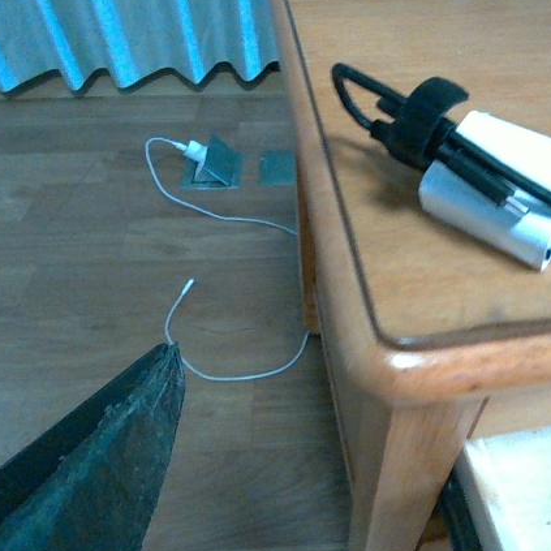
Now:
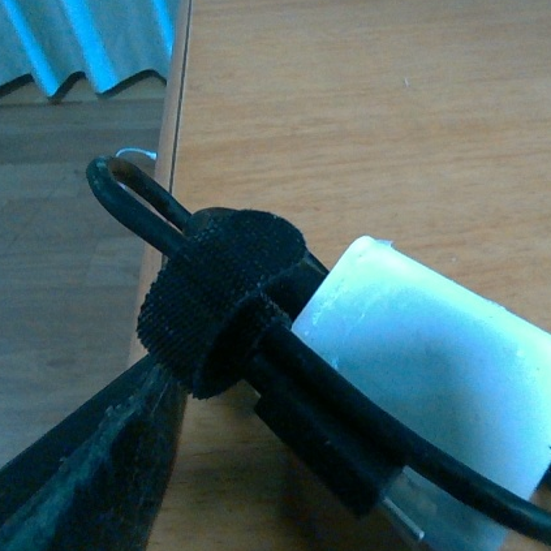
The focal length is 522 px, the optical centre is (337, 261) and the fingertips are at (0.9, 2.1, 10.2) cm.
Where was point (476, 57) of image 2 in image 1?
[505, 37]
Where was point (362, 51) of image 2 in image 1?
[424, 32]
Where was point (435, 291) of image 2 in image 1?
[519, 131]
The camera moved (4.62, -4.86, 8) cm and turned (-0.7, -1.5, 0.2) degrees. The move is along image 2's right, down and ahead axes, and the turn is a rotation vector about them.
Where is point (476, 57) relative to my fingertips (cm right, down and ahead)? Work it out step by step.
Match in image 1: (505, 37)
Lens distortion: small
Corrected for the turn = (505, 37) rotated by (0.7, 1.5, -0.2) degrees = (520, 27)
Shift in x = 520 - 476 = 44 px
Pixels from centre = 520 - 337 = 183 px
Depth = (focal length * move right - pixels from centre * move ahead) / shift = (522 * 4.62 - 183 * 8) / 44 = (2411.64 - 1464) / 44 = 947.64 / 44 = 21.5 cm
Right of the camera = (x - centre x) * depth / focal length = (476 - 337) * 21.5 / 522 = 5.7 cm
Down from the camera = (y - centre y) * depth / focal length = (57 - 261) * 21.5 / 522 = -8.4 cm
From the fingertips = (right, down, depth) - fingertips = (5.7, -8.4, 21.5) - (0.9, 2.1, 10.2) = (4.8, -10.5, 11.3) cm
Would closing now pinch that exact spot? no
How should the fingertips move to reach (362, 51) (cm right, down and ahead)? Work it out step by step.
Match in image 1: (424, 32)
Lens distortion: small
Corrected for the turn = (424, 32) rotated by (0.7, 1.5, -0.2) degrees = (438, 23)
Shift in x = 438 - 362 = 76 px
Pixels from centre = 438 - 337 = 101 px
Depth = (focal length * move right - pixels from centre * move ahead) / shift = (522 * 4.62 - 101 * 8) / 76 = (2411.64 - 808) / 76 = 1603.64 / 76 = 21.1 cm
Right of the camera = (x - centre x) * depth / focal length = (362 - 337) * 21.1 / 522 = 1.0 cm
Down from the camera = (y - centre y) * depth / focal length = (51 - 261) * 21.1 / 522 = -8.5 cm
From the fingertips = (right, down, depth) - fingertips = (1.0, -8.5, 21.1) - (0.9, 2.1, 10.2) = (0.1, -10.6, 10.9) cm
Would closing now pinch that exact spot? no
